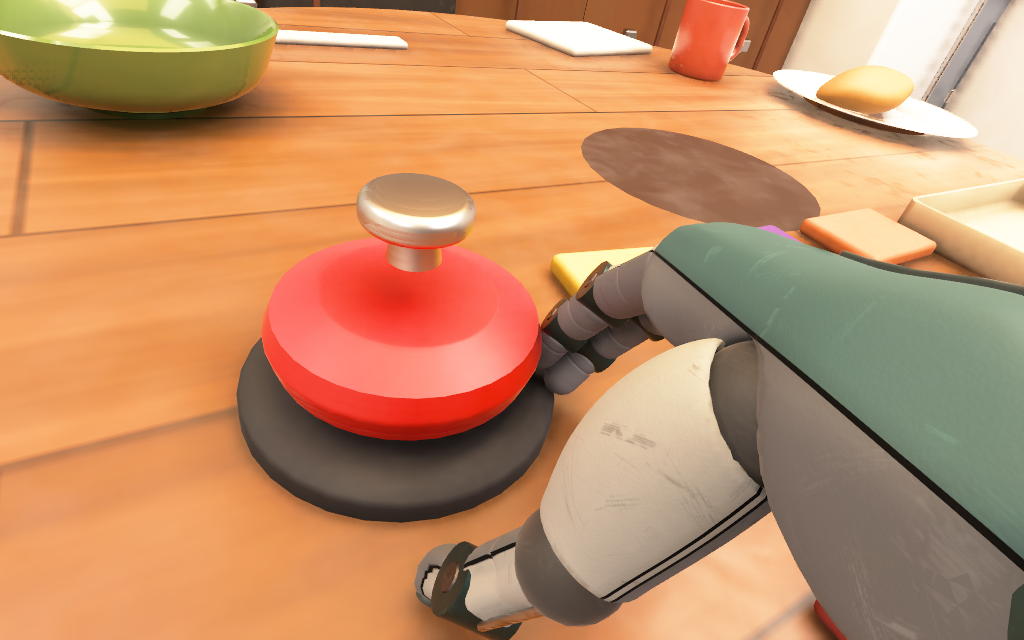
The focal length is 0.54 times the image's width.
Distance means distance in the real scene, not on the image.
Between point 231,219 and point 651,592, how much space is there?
261mm

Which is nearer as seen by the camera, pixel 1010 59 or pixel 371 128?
pixel 371 128

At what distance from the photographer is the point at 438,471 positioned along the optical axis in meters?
0.176

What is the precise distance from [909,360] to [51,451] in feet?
0.715

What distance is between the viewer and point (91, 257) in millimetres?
249

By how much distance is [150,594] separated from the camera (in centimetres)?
14.5

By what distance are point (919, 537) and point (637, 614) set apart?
0.128m

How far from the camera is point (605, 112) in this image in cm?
56.3

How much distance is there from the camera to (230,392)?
0.202 metres

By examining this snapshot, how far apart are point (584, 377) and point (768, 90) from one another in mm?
746

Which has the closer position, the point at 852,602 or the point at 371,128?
the point at 852,602

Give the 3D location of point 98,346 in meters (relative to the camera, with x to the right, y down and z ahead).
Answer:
(-0.153, 0.010, 0.209)

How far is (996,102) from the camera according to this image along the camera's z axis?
2.066 m

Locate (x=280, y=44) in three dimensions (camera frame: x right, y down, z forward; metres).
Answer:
(-0.230, -0.274, 0.559)

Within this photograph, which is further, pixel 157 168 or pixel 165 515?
pixel 157 168

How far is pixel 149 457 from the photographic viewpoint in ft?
0.578

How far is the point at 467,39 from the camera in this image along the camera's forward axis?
71.9 centimetres

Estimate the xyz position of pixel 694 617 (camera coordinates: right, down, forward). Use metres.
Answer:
(0.053, 0.087, 0.165)

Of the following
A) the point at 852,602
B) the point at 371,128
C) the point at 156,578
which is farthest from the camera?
the point at 371,128

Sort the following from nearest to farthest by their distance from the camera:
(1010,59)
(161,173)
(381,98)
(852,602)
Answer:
(852,602), (161,173), (381,98), (1010,59)

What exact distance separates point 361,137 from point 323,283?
0.258 m

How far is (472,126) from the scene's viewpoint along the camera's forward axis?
0.465 meters

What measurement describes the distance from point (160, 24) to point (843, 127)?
720mm
